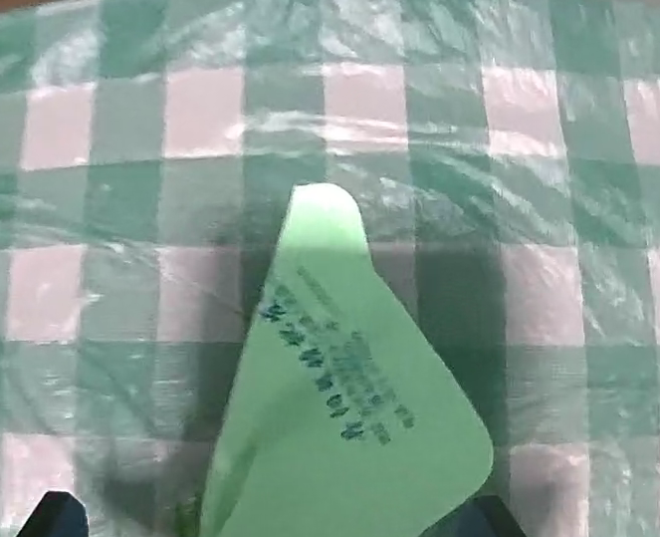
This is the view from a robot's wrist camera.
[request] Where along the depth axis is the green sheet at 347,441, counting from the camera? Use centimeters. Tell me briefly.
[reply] 19.1 cm from the camera.
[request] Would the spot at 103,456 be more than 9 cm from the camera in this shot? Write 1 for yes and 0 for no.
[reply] 1
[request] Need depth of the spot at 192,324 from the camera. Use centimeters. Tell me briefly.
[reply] Roughly 20.4 cm from the viewpoint.
